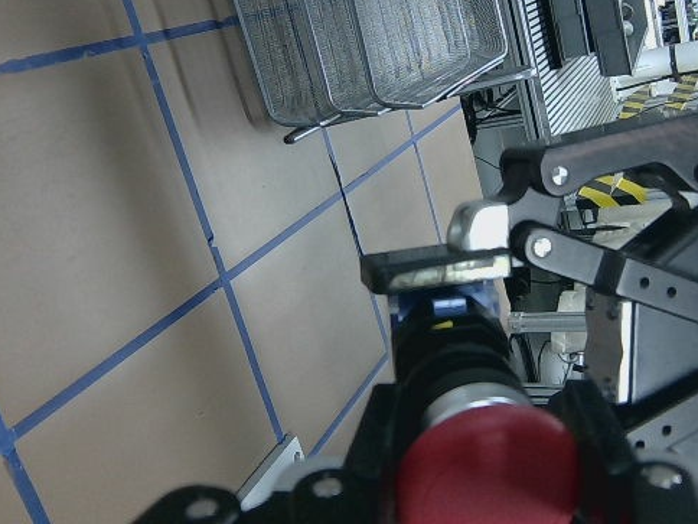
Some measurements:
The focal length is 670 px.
Input: Estimate how far from the lens the red cap seen at (x=496, y=465) is. Measure in centimetres.
Output: 12.7 cm
